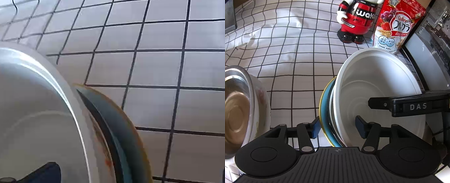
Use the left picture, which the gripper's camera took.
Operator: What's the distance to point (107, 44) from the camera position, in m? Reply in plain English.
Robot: The range from the camera to point (107, 44) is 0.245 meters.
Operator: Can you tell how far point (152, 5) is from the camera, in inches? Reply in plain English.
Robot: In camera coordinates, point (152, 5) has a depth of 9.7 inches.
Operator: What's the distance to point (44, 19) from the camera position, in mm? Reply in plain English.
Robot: Measured from the camera, point (44, 19) is 312 millimeters away.
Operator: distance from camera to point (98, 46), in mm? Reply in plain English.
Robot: In camera coordinates, point (98, 46) has a depth of 248 millimeters.
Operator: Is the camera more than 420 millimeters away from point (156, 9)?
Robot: no
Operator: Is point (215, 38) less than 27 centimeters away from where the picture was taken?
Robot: yes
